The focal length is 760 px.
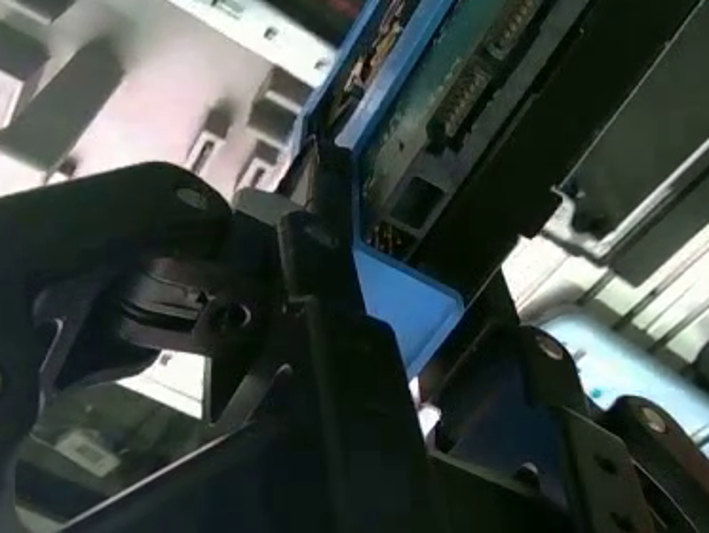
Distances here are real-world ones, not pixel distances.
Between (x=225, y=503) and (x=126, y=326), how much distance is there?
0.129 feet

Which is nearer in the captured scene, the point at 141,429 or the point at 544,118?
the point at 544,118

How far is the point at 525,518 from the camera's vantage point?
8.6 cm

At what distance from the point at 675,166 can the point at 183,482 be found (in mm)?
298

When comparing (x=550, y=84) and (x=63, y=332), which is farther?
(x=550, y=84)

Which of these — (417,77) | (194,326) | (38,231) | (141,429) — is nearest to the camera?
(38,231)

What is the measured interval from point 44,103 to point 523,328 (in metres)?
0.343

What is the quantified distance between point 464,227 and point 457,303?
1.3 cm

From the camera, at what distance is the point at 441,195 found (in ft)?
0.419

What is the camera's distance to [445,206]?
12.7 centimetres

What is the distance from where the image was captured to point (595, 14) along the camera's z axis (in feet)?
0.364

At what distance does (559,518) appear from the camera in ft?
0.288

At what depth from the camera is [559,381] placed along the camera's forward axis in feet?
0.382

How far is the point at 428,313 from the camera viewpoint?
12.2 cm

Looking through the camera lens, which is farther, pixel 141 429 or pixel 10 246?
pixel 141 429

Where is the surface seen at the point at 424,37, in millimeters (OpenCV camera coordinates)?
(13, -43, 140)

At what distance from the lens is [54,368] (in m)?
0.094

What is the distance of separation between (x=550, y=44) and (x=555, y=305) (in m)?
0.483

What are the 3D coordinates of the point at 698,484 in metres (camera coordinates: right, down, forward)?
(0.048, 0.031, 0.106)

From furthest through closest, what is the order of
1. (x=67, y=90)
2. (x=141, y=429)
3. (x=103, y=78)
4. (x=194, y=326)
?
(x=141, y=429), (x=103, y=78), (x=67, y=90), (x=194, y=326)

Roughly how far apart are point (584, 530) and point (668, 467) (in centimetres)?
3.4

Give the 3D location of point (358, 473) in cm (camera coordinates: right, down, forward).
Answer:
(0.0, 1.9, 7.1)

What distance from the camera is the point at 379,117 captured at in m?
0.148
